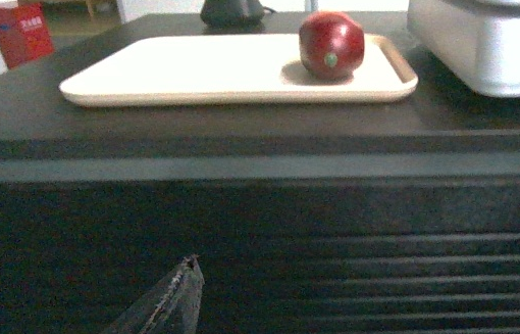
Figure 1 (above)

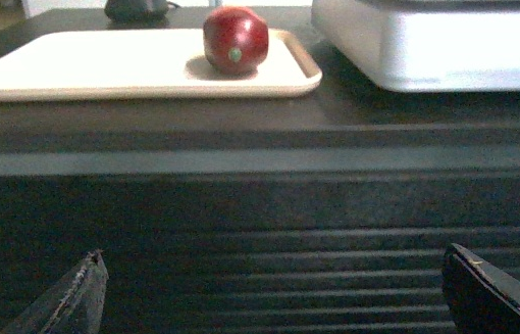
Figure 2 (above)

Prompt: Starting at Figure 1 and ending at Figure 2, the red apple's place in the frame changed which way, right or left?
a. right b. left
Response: b.

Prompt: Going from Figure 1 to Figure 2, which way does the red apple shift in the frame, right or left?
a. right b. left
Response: b.

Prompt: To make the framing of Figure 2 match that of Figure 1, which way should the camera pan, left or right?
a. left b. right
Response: a.

